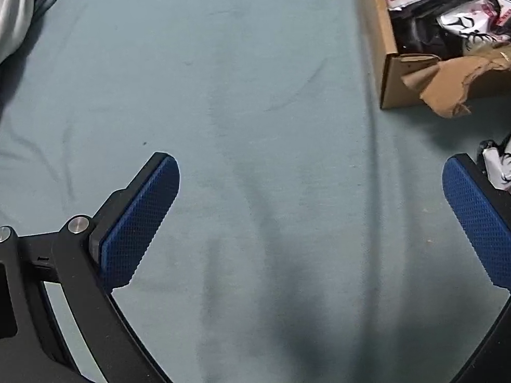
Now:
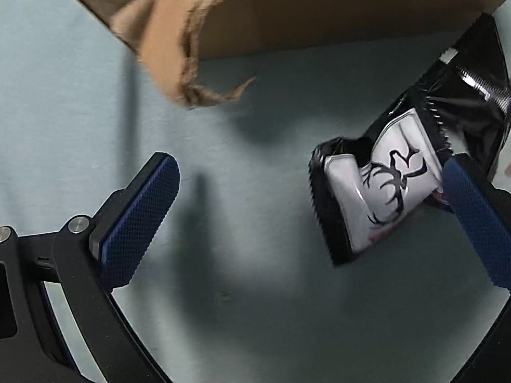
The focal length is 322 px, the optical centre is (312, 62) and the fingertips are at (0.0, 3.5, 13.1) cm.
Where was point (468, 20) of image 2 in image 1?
out of view
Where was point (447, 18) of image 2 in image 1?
out of view
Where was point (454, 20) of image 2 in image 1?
out of view
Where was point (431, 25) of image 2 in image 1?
out of view
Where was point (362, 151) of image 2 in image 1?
[500, 147]
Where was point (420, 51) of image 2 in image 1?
out of view
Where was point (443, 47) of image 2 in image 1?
out of view
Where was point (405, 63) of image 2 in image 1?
out of view
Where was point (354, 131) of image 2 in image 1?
[496, 139]
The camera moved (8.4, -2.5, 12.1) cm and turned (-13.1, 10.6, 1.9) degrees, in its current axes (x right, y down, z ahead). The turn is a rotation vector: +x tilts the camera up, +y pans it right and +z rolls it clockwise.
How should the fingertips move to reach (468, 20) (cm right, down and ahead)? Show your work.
Match in image 1: out of view, so can't triangulate
Estimated depth ≈ 14.4 cm
Right of the camera ≈ 7.7 cm
Down from the camera ≈ -2.1 cm
Offset = (right, down, depth) - fingertips = (7.7, -2.1, 14.4) - (0.0, 3.5, 13.1) = (7.7, -5.6, 1.3) cm
Between the fingers? no
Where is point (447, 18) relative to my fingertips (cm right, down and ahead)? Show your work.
Match in image 1: out of view, so can't triangulate
Estimated depth ≈ 13.7 cm
Right of the camera ≈ 6.2 cm
Down from the camera ≈ -2.0 cm
Offset = (right, down, depth) - fingertips = (6.2, -2.0, 13.7) - (0.0, 3.5, 13.1) = (6.2, -5.5, 0.6) cm
Between the fingers? no
